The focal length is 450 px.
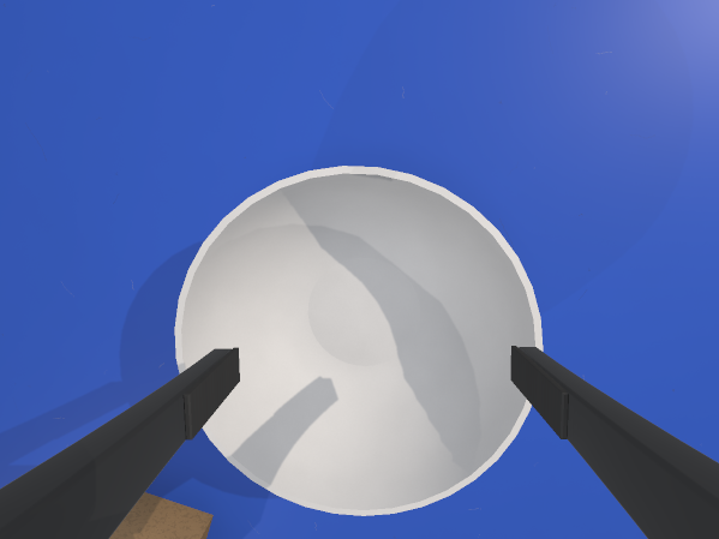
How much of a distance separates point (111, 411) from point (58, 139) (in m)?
0.162

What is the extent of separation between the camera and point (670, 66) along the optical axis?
8.58 inches

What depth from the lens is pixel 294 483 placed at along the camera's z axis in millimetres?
216

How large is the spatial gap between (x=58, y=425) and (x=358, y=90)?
273 millimetres

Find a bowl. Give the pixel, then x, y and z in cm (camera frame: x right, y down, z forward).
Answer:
[360, 339], at (0.1, 3.9, 25.4)

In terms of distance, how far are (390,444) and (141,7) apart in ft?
0.856

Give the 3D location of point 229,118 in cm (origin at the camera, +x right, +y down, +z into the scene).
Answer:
(-6.9, -8.1, 24.0)

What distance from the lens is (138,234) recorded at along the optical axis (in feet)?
0.842

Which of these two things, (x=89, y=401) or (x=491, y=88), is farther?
(x=89, y=401)

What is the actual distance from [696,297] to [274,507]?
0.901 feet

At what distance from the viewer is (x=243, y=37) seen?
0.758ft

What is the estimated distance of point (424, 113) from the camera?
231 millimetres

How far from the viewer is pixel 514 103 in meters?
0.227

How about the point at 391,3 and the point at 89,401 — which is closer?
the point at 391,3

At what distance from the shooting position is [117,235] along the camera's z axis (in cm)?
25.8

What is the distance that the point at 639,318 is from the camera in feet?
0.800

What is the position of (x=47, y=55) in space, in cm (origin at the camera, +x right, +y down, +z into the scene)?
(-16.6, -11.4, 24.1)

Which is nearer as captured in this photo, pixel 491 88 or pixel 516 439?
pixel 491 88
